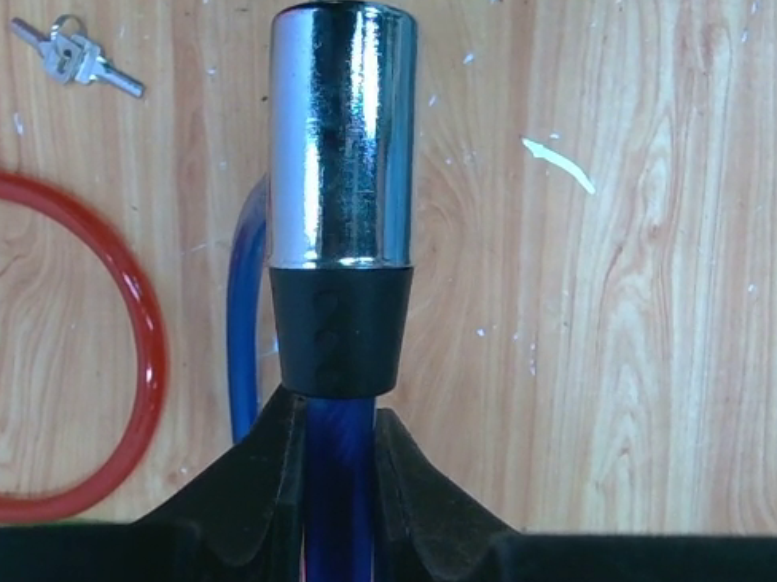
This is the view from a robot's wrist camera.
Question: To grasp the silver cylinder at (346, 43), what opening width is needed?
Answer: 0.9in

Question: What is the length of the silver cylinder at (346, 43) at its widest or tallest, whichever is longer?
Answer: 1.5in

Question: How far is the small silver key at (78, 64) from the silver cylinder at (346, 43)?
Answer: 9.7in

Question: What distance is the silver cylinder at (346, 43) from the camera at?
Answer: 3.9in

